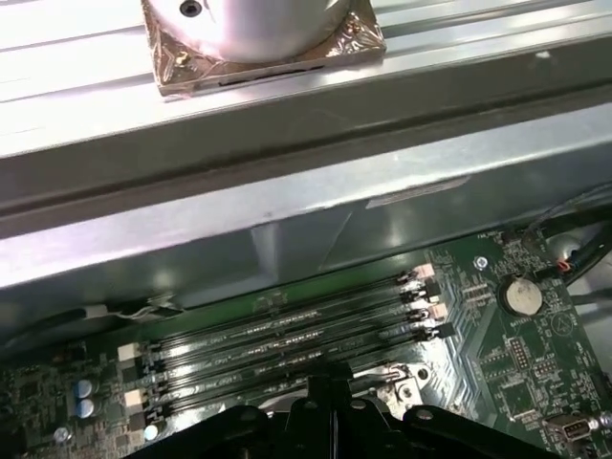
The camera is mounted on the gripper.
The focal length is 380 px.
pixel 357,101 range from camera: 60 mm
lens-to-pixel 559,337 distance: 207 mm
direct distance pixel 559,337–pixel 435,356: 72 mm
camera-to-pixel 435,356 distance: 200 mm
